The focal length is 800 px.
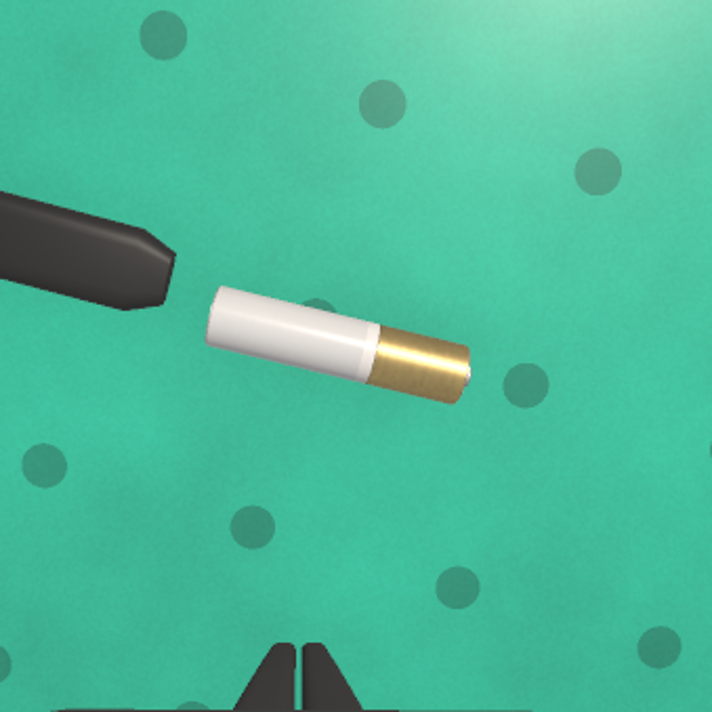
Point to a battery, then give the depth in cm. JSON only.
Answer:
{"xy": [339, 345], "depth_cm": 13.3}

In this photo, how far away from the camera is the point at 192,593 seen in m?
0.147

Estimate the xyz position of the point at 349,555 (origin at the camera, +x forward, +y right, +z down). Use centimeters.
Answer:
(14.8, -0.1, 3.6)

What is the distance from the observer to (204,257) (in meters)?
0.140

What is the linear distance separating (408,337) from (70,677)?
0.292 ft

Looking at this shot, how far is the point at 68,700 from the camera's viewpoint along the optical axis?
0.486 feet

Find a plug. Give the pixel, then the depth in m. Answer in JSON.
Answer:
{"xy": [49, 246], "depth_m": 0.130}

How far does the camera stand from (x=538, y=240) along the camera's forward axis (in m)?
0.143

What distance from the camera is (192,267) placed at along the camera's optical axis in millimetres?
140

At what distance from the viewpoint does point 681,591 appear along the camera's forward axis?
0.153 m

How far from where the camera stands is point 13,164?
13.6cm

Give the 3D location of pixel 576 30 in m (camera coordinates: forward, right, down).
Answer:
(0.139, 0.037, -0.056)

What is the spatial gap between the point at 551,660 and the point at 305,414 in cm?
6.5

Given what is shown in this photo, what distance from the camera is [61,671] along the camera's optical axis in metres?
0.147
